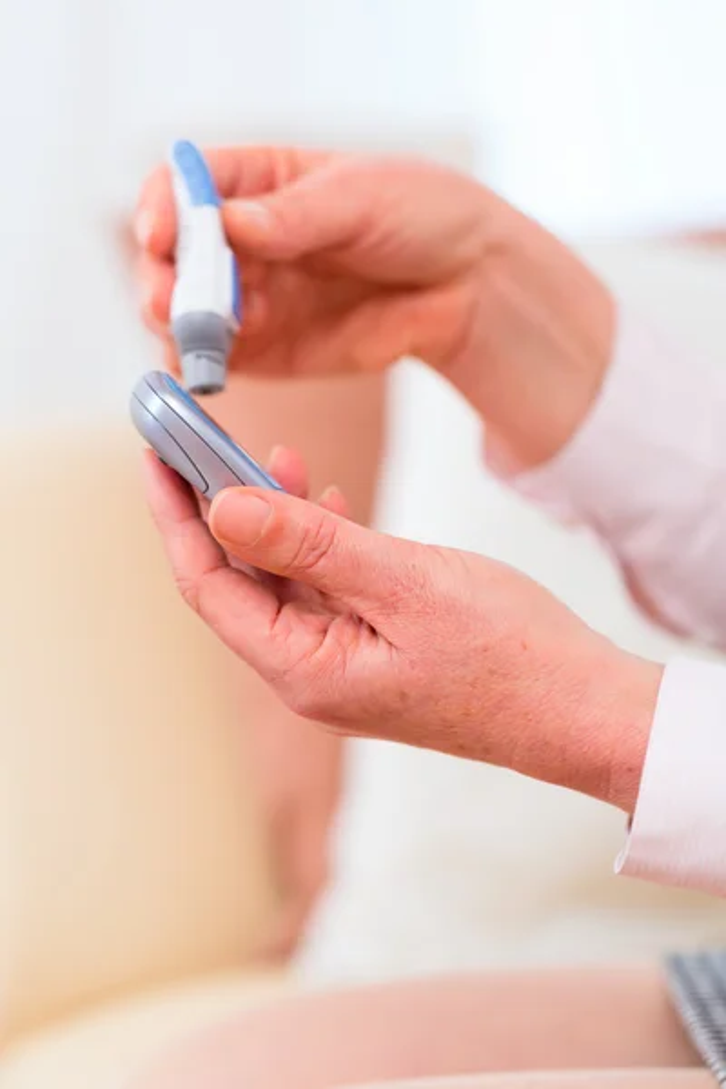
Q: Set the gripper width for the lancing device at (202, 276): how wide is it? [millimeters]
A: About 22 mm
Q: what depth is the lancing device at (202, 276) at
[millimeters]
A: About 714 mm
